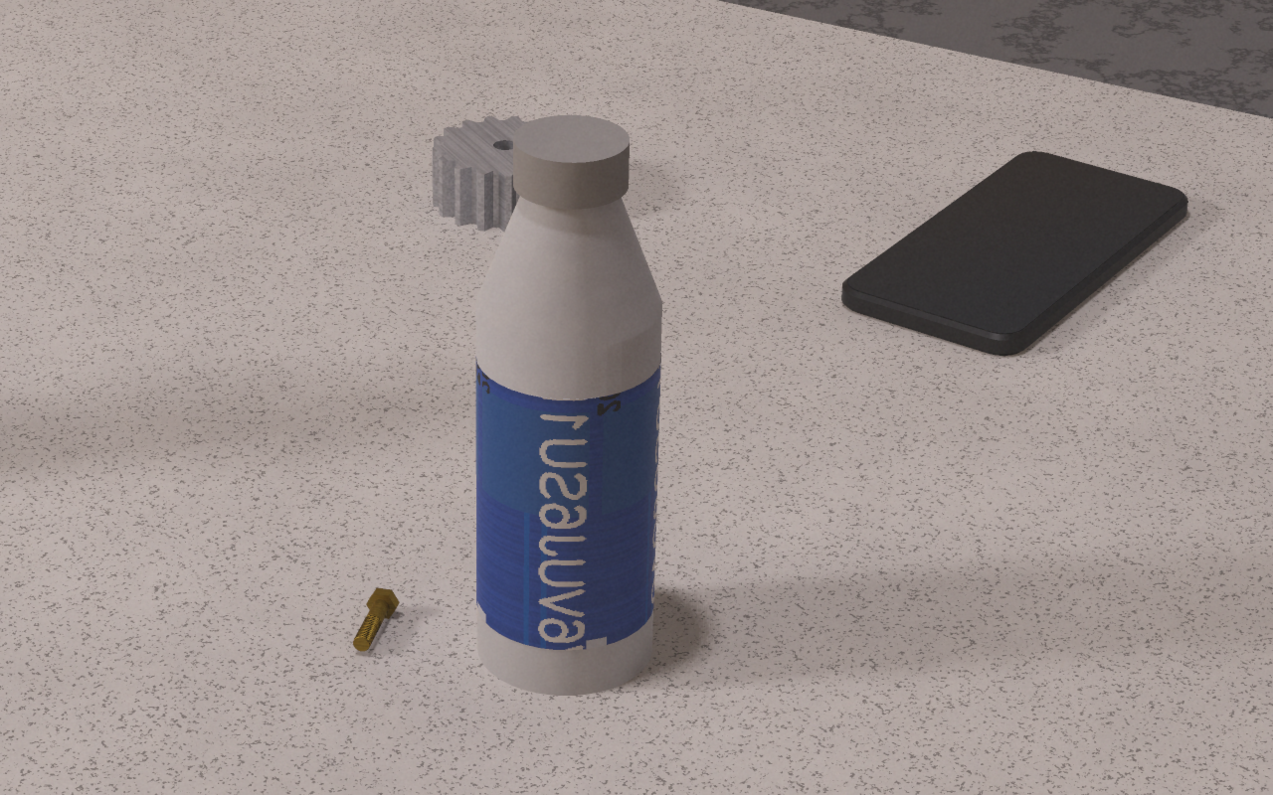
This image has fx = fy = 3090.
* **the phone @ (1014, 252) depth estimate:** 1.077m
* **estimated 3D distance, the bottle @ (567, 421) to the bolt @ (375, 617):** 0.101m
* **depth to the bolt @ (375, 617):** 0.868m
